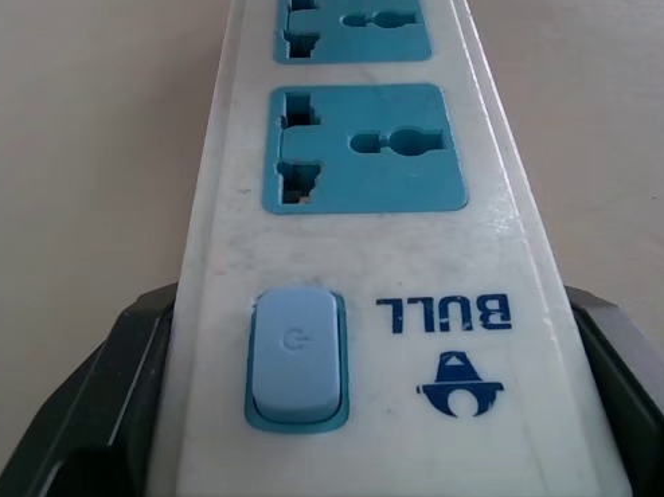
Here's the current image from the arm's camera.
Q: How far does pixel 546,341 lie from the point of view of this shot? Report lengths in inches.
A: 2.8 inches
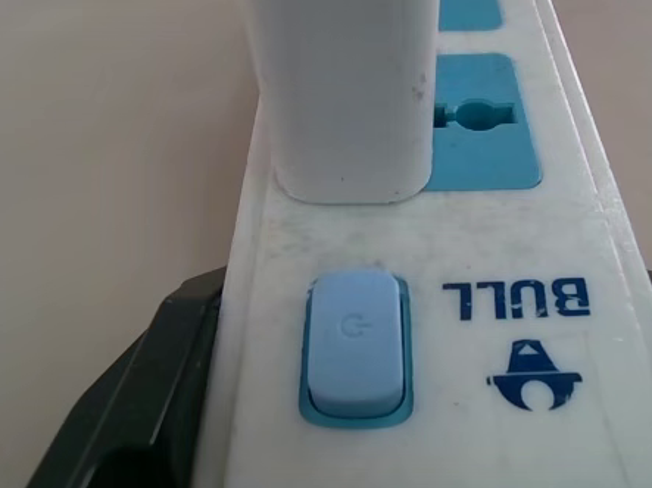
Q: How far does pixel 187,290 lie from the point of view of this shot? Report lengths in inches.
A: 3.4 inches
